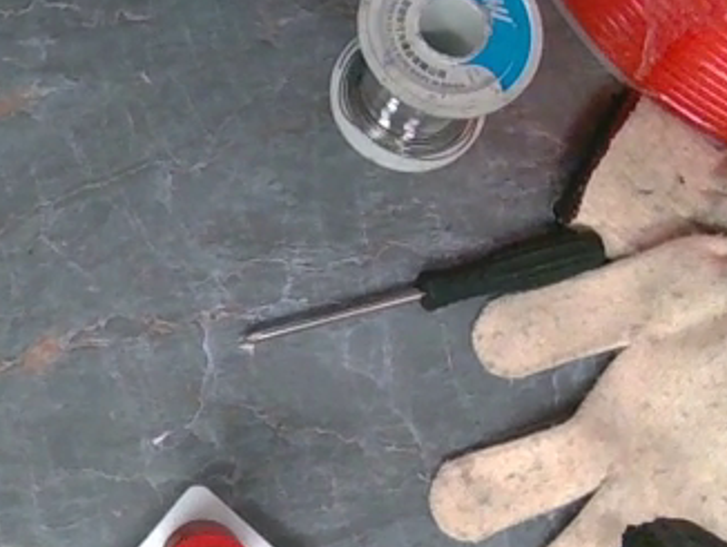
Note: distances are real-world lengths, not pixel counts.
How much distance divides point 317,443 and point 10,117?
17.4 cm

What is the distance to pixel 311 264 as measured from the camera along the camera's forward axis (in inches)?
13.36

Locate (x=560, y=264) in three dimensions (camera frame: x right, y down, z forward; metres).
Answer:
(0.074, -0.003, 0.346)

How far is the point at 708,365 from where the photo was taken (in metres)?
0.343

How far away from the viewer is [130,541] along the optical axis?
30.4 cm

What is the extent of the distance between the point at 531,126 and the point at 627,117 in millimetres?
36

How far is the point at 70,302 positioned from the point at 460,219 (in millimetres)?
157

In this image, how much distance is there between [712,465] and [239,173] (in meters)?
0.211

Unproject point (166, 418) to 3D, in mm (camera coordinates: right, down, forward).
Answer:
(-74, 54, 316)

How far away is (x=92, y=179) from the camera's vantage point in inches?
12.91

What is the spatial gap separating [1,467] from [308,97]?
0.613 ft

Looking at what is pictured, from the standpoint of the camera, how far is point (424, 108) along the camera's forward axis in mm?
297

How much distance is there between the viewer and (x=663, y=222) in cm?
36.1

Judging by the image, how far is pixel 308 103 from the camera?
352mm

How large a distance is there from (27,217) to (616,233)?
230 millimetres

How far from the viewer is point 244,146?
34.3cm

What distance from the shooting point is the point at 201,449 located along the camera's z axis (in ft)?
1.038

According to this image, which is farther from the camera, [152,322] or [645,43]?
[645,43]

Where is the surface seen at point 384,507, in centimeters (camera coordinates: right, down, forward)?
(0.7, 8.7, 32.7)

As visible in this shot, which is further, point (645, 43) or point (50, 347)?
point (645, 43)
